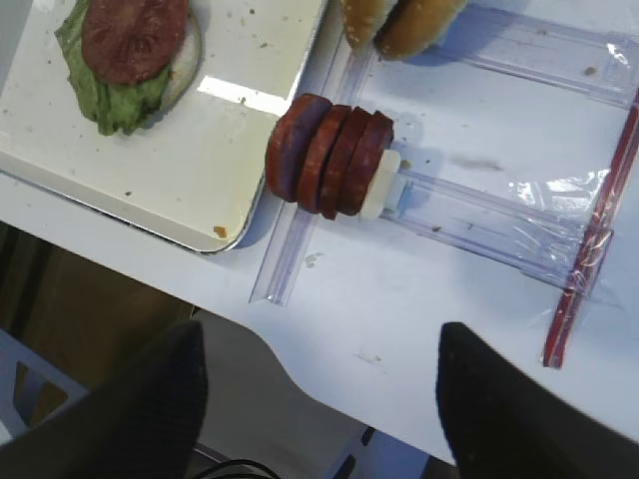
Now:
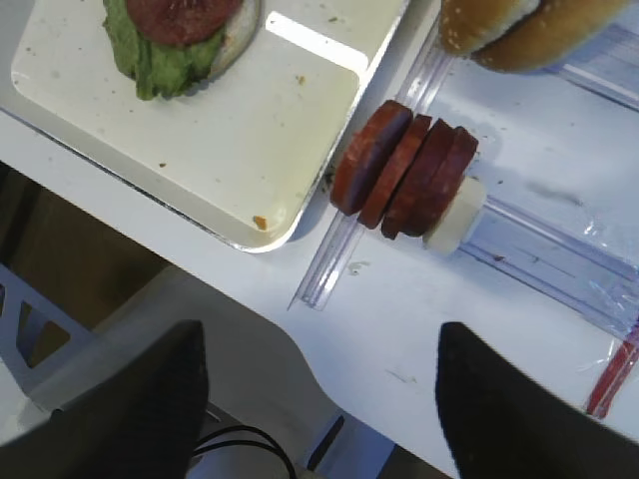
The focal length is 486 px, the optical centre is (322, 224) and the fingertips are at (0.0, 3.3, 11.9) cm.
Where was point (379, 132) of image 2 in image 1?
[297, 117]
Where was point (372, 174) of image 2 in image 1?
[301, 157]
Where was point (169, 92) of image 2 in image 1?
[127, 126]
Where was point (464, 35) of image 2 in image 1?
[358, 27]
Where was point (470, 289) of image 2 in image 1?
[416, 263]
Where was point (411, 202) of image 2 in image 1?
[338, 176]
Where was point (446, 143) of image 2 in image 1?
[363, 122]
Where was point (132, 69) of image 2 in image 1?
[93, 111]
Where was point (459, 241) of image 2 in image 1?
[384, 205]
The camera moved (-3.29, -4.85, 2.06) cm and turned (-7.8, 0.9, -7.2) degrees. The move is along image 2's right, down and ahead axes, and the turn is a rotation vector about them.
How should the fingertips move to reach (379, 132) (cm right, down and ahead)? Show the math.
In image 1: (297, 117)
Lens distortion: small
Without the rotation = (297, 117) rotated by (7.8, -0.9, 7.2) degrees = (307, 42)
Parallax in y = 42 − 132 = -90 px
Pixels from centre = 42 − 224 = -182 px
Depth = (focal length × move down − pixels from centre × move ahead) ÷ parallax = (486 × (-4.85) − (-182) × 2.06) ÷ (-90) = (-2357.1 − (-374.92)) ÷ (-90) = -1982.18 ÷ (-90) = 22.0 cm
Right of the camera = (x − centre x) × depth ÷ focal length = (379 − 322) × 22.0 ÷ 486 = 2.6 cm
Down from the camera = (y − centre y) × depth ÷ focal length = (132 − 224) × 22.0 ÷ 486 = -4.2 cm
From the fingertips = (right, down, depth) − fingertips = (2.6, -4.2, 22.0) − (0.0, 3.3, 11.9) = (2.6, -7.5, 10.1) cm
Would closing now pinch that exact spot? no
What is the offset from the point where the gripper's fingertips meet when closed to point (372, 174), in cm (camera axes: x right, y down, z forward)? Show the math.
In image 1: (301, 157)
Lens distortion: small
Without the rotation = (301, 157) rotated by (7.8, -0.9, 7.2) degrees = (306, 85)
Parallax in y = 85 − 174 = -89 px
Pixels from centre = 85 − 224 = -139 px
Depth = (focal length × move down − pixels from centre × move ahead) ÷ parallax = (486 × (-4.85) − (-139) × 2.06) ÷ (-89) = (-2357.1 − (-286.34)) ÷ (-89) = -2070.76 ÷ (-89) = 23.3 cm
Right of the camera = (x − centre x) × depth ÷ focal length = (372 − 322) × 23.3 ÷ 486 = 2.4 cm
Down from the camera = (y − centre y) × depth ÷ focal length = (174 − 224) × 23.3 ÷ 486 = -2.4 cm
From the fingertips = (right, down, depth) − fingertips = (2.4, -2.4, 23.3) − (0.0, 3.3, 11.9) = (2.4, -5.7, 11.4) cm
Would closing now pinch that exact spot? no
